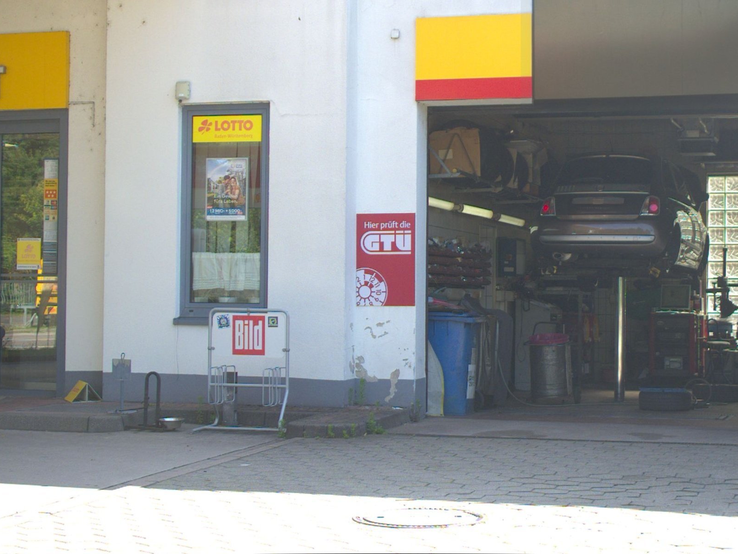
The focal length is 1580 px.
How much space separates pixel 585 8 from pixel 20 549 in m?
8.52

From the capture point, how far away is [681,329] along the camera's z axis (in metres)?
22.3

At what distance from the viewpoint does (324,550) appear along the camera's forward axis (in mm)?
8368

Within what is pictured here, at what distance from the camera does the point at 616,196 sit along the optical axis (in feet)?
56.9

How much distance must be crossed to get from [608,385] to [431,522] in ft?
43.1

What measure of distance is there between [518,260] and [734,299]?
4.22 meters

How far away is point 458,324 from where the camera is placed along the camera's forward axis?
52.7ft

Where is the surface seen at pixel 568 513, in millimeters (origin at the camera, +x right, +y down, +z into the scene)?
(1236, 1453, 9784)

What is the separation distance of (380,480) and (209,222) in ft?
18.4

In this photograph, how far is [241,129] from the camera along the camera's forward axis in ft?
51.8

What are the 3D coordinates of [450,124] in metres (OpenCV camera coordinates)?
(0.90, -1.66, 17.34)

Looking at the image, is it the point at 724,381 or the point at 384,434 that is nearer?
the point at 384,434

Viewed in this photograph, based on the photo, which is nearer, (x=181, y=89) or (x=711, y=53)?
(x=711, y=53)

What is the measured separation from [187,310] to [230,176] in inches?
55.5

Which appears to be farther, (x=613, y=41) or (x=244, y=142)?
(x=244, y=142)

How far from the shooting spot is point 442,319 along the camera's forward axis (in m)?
15.9

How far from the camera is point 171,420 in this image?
1474cm

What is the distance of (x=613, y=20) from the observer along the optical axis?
1481cm

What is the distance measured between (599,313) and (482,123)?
5.77 meters

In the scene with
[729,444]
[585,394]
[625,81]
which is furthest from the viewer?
[585,394]

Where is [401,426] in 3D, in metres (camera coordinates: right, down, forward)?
(0.31, 1.38, 14.68)

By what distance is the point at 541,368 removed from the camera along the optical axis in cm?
2072

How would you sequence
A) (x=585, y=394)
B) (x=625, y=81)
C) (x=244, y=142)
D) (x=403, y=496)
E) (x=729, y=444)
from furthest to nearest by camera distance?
(x=585, y=394) → (x=244, y=142) → (x=625, y=81) → (x=729, y=444) → (x=403, y=496)
